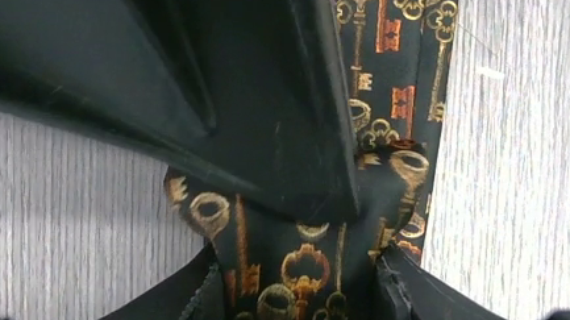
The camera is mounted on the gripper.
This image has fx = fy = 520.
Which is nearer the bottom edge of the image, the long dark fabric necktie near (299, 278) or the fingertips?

the long dark fabric necktie near (299, 278)

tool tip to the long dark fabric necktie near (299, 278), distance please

approximately 30 millimeters

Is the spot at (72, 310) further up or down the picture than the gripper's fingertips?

down

